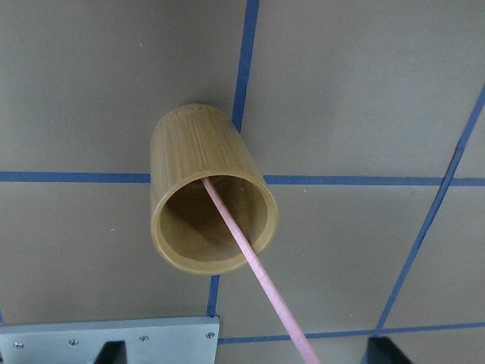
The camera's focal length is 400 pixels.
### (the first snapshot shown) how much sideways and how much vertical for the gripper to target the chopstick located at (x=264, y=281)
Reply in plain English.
1.9 centimetres right and 0.0 centimetres up, then it's aligned.

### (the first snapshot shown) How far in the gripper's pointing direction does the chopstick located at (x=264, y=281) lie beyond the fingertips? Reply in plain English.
I'd say 8.7 centimetres.

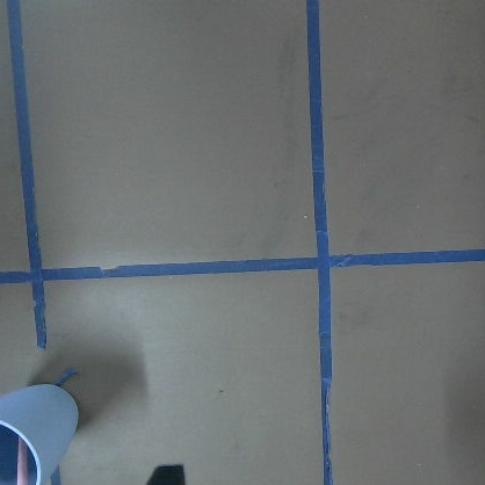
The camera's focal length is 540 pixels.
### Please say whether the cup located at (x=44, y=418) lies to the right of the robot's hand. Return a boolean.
False

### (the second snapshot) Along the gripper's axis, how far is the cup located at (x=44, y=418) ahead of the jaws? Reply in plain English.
The cup located at (x=44, y=418): 24.2 centimetres.

